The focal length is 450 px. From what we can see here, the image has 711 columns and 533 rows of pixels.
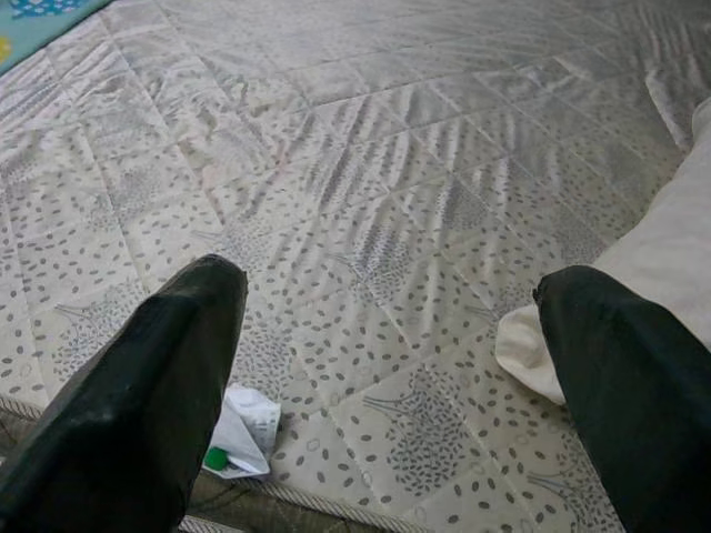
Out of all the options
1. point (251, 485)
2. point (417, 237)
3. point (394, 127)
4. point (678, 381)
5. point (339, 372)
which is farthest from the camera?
point (394, 127)

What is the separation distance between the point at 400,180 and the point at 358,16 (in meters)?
0.452

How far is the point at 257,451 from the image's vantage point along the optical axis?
13.59 inches

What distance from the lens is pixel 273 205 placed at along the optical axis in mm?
550

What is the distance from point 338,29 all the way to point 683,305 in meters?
0.712

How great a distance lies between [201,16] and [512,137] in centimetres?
58.6

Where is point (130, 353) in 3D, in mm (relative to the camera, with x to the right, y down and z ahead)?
(-31, 13, 63)

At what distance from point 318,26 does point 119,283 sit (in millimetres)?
602

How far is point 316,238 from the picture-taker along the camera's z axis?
0.525m

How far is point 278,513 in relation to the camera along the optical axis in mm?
371

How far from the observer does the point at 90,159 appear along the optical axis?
0.575 metres

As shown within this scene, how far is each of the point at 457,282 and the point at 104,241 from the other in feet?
1.293

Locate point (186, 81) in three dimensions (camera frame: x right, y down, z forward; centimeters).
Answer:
(-25.5, -27.7, 68.8)

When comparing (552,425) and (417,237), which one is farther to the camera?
(417,237)

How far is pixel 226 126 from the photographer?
0.633 m

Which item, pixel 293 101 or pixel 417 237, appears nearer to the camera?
pixel 417 237

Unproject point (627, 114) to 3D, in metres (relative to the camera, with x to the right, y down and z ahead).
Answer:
(0.458, -0.249, 0.752)

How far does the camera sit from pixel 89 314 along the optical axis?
44.6 centimetres

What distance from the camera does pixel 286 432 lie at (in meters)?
0.394

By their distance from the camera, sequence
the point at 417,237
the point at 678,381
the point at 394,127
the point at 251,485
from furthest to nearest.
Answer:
the point at 394,127 → the point at 417,237 → the point at 251,485 → the point at 678,381

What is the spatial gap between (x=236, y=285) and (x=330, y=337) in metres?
0.363

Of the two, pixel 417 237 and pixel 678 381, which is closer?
pixel 678 381

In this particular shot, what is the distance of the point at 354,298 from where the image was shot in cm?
48.1
